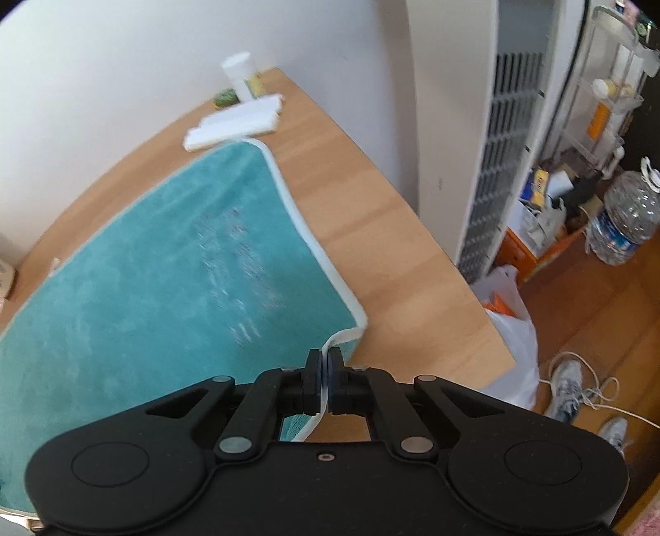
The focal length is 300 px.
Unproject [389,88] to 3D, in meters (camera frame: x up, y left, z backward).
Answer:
(0.376, -0.121, -0.487)

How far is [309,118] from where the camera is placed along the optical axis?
0.299m

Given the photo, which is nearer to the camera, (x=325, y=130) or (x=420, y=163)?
(x=325, y=130)

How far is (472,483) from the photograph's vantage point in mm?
43

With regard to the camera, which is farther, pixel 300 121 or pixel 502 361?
pixel 300 121

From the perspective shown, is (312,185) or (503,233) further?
(503,233)

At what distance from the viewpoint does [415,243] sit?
0.706ft

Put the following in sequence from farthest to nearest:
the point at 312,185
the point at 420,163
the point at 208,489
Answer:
the point at 420,163 → the point at 312,185 → the point at 208,489

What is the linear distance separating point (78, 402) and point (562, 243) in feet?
3.460

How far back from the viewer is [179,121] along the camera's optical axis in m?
0.378

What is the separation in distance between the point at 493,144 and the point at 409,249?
247 mm

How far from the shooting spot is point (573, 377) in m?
0.614

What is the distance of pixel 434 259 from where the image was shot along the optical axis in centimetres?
20.7

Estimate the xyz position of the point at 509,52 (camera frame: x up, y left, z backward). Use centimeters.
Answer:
(23.5, -18.4, -19.9)

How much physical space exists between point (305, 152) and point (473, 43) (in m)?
0.211

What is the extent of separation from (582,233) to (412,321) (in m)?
1.048

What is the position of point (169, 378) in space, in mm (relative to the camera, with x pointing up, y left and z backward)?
(-69, 119, -209)

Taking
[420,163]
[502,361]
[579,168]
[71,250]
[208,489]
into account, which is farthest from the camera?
[579,168]

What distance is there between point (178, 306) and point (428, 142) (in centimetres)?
43.4

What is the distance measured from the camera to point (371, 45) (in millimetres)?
395

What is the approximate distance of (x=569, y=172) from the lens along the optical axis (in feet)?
2.403

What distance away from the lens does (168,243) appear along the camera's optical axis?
26.7cm

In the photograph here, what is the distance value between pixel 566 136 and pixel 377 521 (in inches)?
47.24
